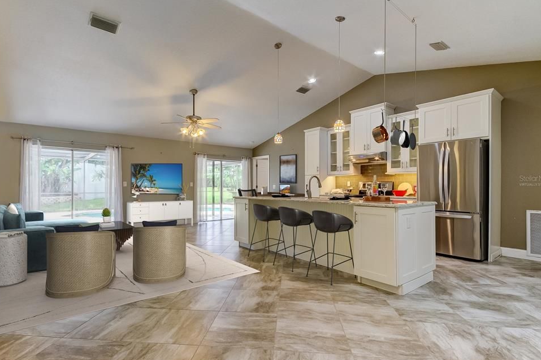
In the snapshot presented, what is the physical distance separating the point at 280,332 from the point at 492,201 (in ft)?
13.7

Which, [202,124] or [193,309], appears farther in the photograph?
[202,124]

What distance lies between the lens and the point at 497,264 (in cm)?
426

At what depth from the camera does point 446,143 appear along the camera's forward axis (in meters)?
4.78

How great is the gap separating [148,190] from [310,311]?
6.38 m

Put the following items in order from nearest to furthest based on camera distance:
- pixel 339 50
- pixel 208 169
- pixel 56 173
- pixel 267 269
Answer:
pixel 267 269, pixel 339 50, pixel 56 173, pixel 208 169

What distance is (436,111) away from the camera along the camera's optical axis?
499cm

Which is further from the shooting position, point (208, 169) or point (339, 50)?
point (208, 169)

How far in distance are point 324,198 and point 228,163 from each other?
5542 mm

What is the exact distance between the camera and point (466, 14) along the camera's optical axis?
10.8 feet

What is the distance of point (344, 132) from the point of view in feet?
22.5

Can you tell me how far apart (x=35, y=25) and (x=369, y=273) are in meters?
5.00

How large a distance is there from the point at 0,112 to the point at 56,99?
1.21m

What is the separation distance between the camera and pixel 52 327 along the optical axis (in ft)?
7.54

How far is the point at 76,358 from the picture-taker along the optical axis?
1899mm

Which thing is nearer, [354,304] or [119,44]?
[354,304]

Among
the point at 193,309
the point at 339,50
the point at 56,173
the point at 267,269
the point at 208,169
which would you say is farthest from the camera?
the point at 208,169

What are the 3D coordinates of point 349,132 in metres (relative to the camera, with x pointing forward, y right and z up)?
(6.74, 1.84, 1.12)

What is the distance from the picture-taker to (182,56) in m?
4.52

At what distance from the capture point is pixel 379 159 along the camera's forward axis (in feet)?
19.5

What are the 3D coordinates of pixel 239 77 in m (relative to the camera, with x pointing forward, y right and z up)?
(5.50, -0.60, 1.98)

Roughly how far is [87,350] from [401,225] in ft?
9.69

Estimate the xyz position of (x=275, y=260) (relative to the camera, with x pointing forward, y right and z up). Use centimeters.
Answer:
(435, 7, -124)
